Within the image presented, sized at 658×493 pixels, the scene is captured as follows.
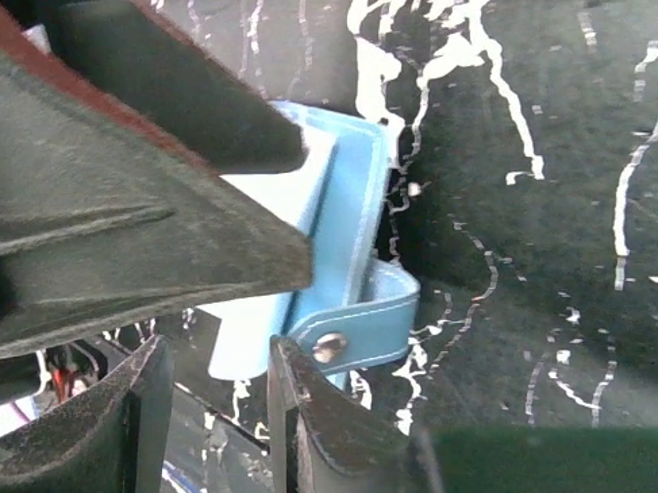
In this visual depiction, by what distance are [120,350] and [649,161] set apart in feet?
1.07

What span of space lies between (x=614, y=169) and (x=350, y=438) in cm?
13.0

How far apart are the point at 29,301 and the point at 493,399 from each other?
157mm

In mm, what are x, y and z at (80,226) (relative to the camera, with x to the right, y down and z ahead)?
(-50, -4, 112)

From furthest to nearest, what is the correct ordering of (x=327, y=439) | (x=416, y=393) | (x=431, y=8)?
(x=416, y=393) → (x=431, y=8) → (x=327, y=439)

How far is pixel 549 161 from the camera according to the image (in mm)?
185

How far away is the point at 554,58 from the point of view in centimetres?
17.9

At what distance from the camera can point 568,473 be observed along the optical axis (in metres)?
0.03

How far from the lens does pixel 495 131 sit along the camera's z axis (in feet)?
0.64

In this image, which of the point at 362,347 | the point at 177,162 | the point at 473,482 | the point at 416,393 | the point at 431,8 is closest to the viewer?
the point at 473,482

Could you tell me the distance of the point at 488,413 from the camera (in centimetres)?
21.3

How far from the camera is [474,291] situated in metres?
0.21

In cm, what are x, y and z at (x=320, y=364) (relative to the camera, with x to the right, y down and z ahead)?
(-0.3, 3.3, 16.6)

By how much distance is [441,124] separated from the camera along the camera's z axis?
204 mm

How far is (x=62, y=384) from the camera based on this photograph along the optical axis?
0.44 metres

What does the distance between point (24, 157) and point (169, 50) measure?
78 mm

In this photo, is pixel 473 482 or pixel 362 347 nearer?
pixel 473 482

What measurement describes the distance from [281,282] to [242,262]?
10 millimetres

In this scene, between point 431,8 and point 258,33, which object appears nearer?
point 431,8

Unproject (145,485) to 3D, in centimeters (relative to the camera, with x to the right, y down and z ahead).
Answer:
(-3.4, 4.5, 10.4)

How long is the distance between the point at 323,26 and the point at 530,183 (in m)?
0.10

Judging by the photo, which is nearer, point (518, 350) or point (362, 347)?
point (362, 347)

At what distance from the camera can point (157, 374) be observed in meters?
0.12
